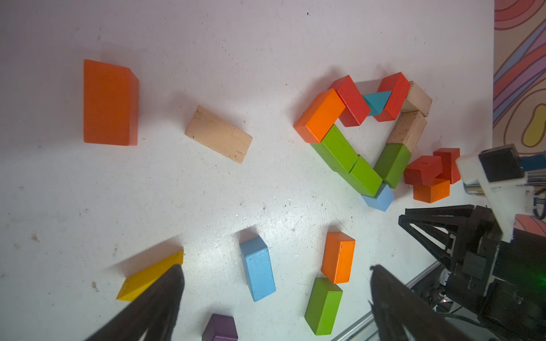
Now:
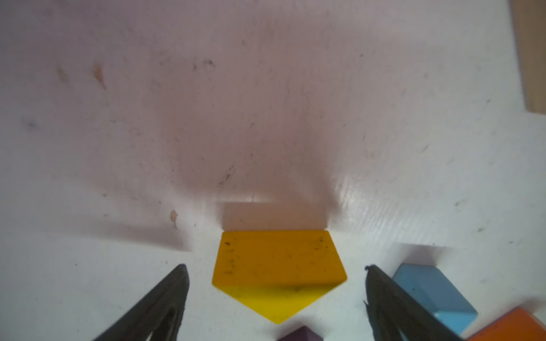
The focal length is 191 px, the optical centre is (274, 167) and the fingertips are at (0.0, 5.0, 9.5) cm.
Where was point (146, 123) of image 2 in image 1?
[64, 246]
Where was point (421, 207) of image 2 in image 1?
[224, 214]
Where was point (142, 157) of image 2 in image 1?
[66, 262]
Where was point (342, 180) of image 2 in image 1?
[175, 222]
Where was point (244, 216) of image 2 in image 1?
[134, 264]
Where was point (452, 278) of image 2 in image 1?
[271, 236]
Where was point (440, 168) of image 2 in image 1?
[218, 195]
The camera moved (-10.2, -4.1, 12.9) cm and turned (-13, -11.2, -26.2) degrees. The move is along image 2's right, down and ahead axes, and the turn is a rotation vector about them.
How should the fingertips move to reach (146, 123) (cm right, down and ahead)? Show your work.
In image 1: (64, 246)
Lens distortion: small
With the camera's turn undone = (64, 246) rotated by (13, 11.2, 26.2) degrees = (132, 118)
Parallax in x = 132 − 146 = -14 px
Pixels from centre = 132 − 274 = -142 px
Depth = (focal length × move right − pixels from centre × move ahead) ÷ parallax = (191 × (-10.2) − (-142) × 12.9) ÷ (-14) = (-1948.2 − (-1831.8)) ÷ (-14) = -116.4 ÷ (-14) = 8.3 cm
Right of the camera = (x − centre x) × depth ÷ focal length = (146 − 274) × 8.3 ÷ 191 = -5.6 cm
Down from the camera = (y − centre y) × depth ÷ focal length = (123 − 167) × 8.3 ÷ 191 = -1.9 cm
From the fingertips = (right, down, depth) − fingertips = (-5.6, -1.9, 8.3) − (0.0, 5.0, 9.5) = (-5.6, -6.9, -1.2) cm
Would the fingertips close on that exact spot? no
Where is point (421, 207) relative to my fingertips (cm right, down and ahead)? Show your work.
In image 1: (224, 214)
Lens distortion: small
With the camera's turn undone = (224, 214) rotated by (13, 11.2, 26.2) degrees = (257, 153)
Parallax in x = 257 − 421 = -164 px
Pixels from centre = 257 − 274 = -17 px
Depth = (focal length × move right − pixels from centre × move ahead) ÷ parallax = (191 × (-10.2) − (-17) × 12.9) ÷ (-164) = (-1948.2 − (-219.3)) ÷ (-164) = -1728.9 ÷ (-164) = 10.5 cm
Right of the camera ≈ 8.1 cm
Down from the camera ≈ 2.0 cm
From the fingertips = (right, down, depth) − fingertips = (8.1, 2.0, 10.5) − (0.0, 5.0, 9.5) = (8.1, -3.0, 1.0) cm
Would the fingertips close on that exact spot? no
